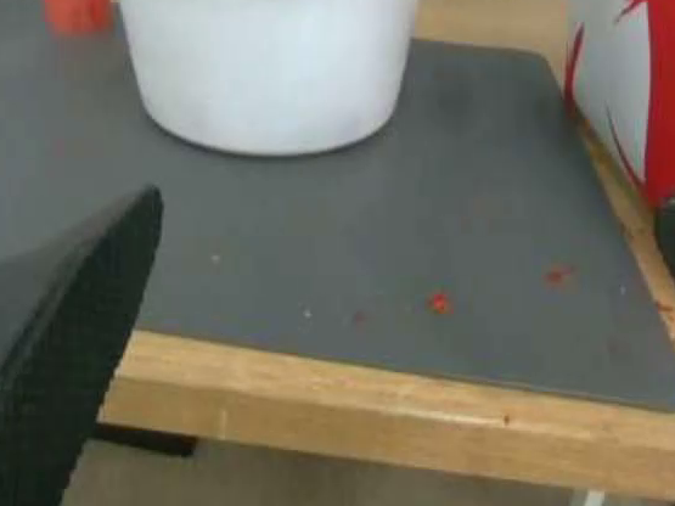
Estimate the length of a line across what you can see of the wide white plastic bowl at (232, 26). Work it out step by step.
Physical span ≈ 18.1 cm
Endpoints: (124, 20), (409, 37)
Apparent span = √((409 - 124)² + (37 - 20)²) = 286 px
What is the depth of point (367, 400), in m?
0.225
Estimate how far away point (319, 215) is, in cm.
32.7
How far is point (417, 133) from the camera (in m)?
0.424
